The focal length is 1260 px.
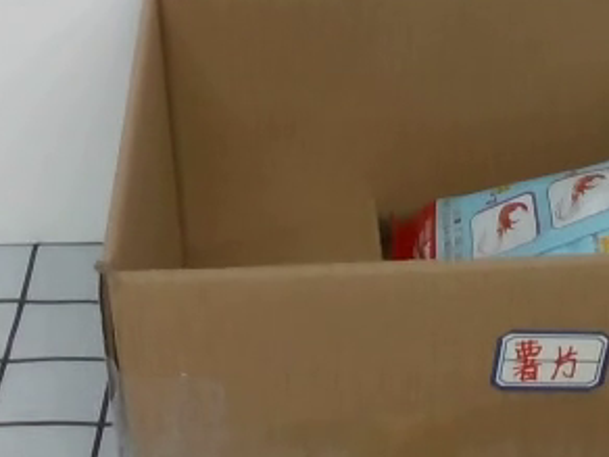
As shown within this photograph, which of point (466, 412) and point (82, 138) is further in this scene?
point (82, 138)

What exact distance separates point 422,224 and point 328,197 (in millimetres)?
56

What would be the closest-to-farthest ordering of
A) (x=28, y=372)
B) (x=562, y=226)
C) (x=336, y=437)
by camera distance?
(x=336, y=437), (x=562, y=226), (x=28, y=372)

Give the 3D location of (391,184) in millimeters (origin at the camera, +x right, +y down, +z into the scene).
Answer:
(42, -22, 615)

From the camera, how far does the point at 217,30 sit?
0.562 meters

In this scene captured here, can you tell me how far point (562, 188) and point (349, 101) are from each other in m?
0.112

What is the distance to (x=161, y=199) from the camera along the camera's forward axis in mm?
533

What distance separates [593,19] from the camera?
0.564 meters

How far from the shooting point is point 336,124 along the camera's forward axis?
593 mm

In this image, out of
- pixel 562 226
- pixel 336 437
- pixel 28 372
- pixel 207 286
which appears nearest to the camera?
pixel 207 286

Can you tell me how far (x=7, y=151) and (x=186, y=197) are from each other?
88 millimetres

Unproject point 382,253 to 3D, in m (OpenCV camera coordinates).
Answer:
(0.038, 0.012, 0.611)

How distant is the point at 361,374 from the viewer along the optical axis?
0.408 meters

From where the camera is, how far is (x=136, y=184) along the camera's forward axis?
0.447 metres

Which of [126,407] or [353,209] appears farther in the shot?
[353,209]

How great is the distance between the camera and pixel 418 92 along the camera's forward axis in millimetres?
584

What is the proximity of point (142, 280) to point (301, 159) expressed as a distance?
232 mm

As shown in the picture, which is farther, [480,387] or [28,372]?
[28,372]

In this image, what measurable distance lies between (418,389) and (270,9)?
214 mm

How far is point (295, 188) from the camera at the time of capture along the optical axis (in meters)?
0.615

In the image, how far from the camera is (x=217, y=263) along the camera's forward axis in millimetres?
626

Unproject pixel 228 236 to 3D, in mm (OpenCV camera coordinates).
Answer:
(-38, 4, 630)

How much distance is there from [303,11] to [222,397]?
0.696ft
